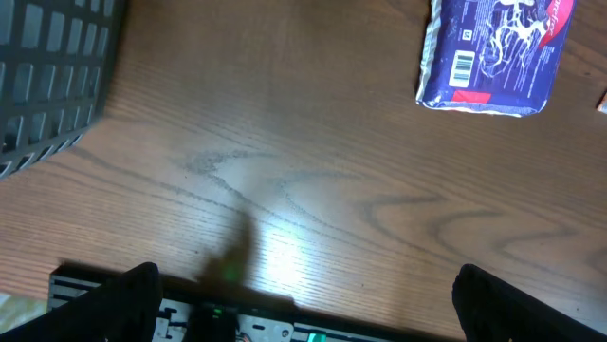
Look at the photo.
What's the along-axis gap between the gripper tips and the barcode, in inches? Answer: 9.4 inches more.
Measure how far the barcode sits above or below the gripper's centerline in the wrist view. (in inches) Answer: Just 1.7 inches up.
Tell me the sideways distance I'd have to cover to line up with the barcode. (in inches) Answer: From here, 6.0 inches to the right.
